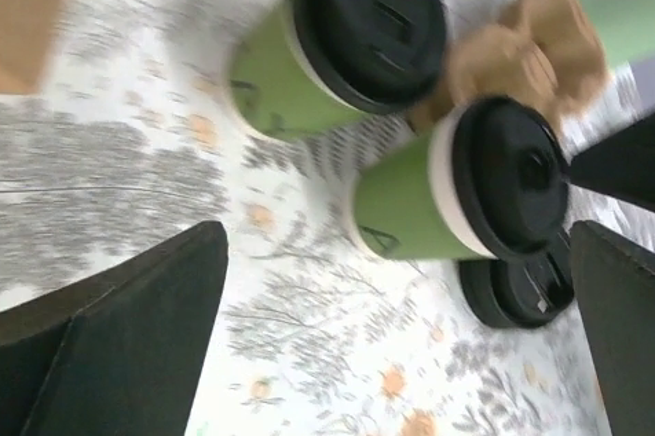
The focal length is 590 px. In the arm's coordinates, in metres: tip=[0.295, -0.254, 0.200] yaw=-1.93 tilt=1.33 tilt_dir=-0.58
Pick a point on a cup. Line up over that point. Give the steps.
Cup: pixel (339, 55)
Going straight down, the gripper lands at: (141, 298)
Error right in the picture ≈ 0.030 m
Error up in the picture ≈ 0.094 m
Picture right, in the arm's axes = (cos(yaw), sin(yaw)) = (cos(-1.93), sin(-1.93)) = (-0.352, -0.936)
Picture up, in the arm's axes = (-sin(yaw), cos(yaw)) = (0.936, -0.352)
Move = error right * picture right + error up * picture up = 0.030 * (-0.352, -0.936) + 0.094 * (0.936, -0.352) = (0.077, -0.061) m
Goal = tip + move = (0.295, -0.254) + (0.077, -0.061) = (0.372, -0.315) m
Length of the move = sqrt(0.077^2 + (-0.061)^2) = 0.098 m
Lined up already (within 0.02 m)? 0.098 >= 0.02, so no
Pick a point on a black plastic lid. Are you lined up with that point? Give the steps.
Black plastic lid: pixel (368, 3)
Going straight down, the gripper lands at: (141, 298)
Error right in the picture ≈ 0.037 m
Error up in the picture ≈ 0.120 m
Picture right, in the arm's axes = (cos(yaw), sin(yaw)) = (cos(-1.93), sin(-1.93)) = (-0.352, -0.936)
Picture up, in the arm's axes = (-sin(yaw), cos(yaw)) = (0.936, -0.352)
Move = error right * picture right + error up * picture up = 0.037 * (-0.352, -0.936) + 0.120 * (0.936, -0.352) = (0.099, -0.077) m
Goal = tip + move = (0.295, -0.254) + (0.099, -0.077) = (0.394, -0.331) m
Length of the move = sqrt(0.099^2 + (-0.077)^2) = 0.125 m
Lined up (within 0.02 m)? 0.125 >= 0.02, so no
